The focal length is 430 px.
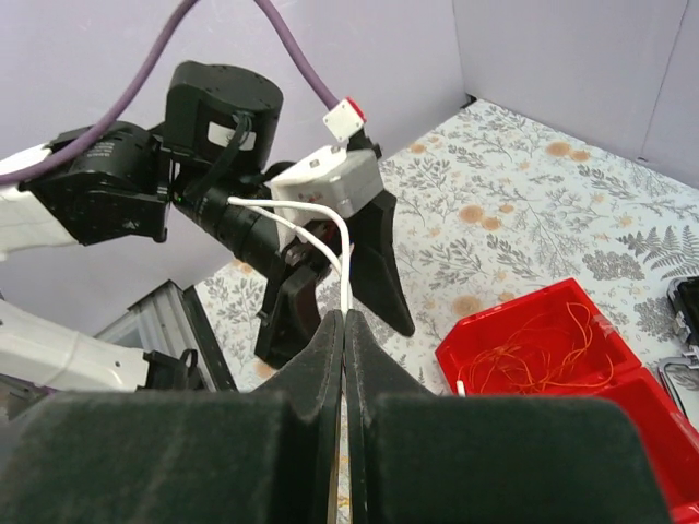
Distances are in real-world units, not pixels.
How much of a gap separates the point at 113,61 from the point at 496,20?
0.630 meters

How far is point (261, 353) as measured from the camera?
308 mm

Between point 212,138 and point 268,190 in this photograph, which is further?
point 268,190

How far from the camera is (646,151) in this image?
65.6 cm

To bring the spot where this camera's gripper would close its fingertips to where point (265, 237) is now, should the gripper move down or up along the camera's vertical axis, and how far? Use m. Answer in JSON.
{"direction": "up", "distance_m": 0.039}

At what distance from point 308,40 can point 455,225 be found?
394 millimetres

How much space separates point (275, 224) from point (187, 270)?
60.8 centimetres

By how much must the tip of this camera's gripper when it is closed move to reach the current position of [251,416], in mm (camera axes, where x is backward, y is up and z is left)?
(116, 8, 6)

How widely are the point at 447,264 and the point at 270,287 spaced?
1.363ft

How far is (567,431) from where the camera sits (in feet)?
0.105

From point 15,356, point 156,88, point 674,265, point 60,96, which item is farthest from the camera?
point 156,88

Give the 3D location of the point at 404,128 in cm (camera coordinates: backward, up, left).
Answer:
(-92.3, 29.9, -11.8)

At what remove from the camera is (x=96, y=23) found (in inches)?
21.95

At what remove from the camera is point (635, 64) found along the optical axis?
59.5 centimetres

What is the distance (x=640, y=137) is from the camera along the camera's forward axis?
2.132ft

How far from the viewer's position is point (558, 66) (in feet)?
2.296

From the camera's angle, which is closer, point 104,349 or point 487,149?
point 104,349

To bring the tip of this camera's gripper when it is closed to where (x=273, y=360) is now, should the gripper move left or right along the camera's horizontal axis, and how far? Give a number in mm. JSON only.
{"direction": "left", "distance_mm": 54}

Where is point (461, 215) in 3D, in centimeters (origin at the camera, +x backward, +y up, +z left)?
(-71.2, 8.5, -18.5)

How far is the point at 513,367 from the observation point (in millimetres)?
523

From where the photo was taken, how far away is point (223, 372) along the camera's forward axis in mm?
659

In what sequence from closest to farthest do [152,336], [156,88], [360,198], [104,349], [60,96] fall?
[360,198], [104,349], [60,96], [156,88], [152,336]

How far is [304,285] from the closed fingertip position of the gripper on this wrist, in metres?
0.111

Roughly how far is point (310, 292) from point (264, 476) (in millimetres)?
233

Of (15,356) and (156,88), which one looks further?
(156,88)

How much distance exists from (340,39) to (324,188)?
0.618m

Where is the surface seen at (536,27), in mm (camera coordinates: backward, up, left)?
(-693, 391, -305)
